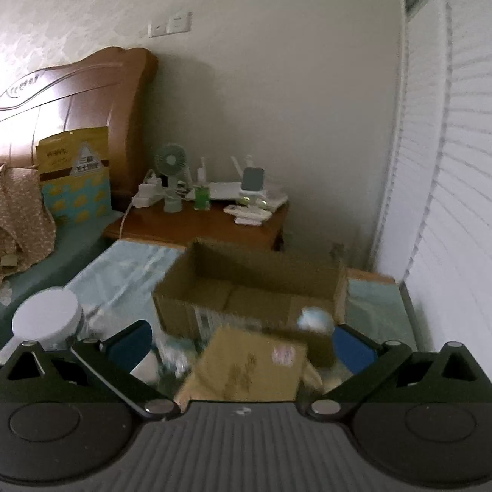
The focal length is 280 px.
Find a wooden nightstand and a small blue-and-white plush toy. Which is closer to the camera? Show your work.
Wooden nightstand: pixel (204, 223), depth: about 77.7 cm
Small blue-and-white plush toy: pixel (316, 319), depth: about 30.4 cm
Depths: 30.4 < 77.7
Answer: small blue-and-white plush toy
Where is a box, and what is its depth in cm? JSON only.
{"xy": [249, 298], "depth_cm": 40.5}
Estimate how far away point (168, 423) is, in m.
0.05
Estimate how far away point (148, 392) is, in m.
0.06
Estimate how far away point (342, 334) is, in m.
0.12
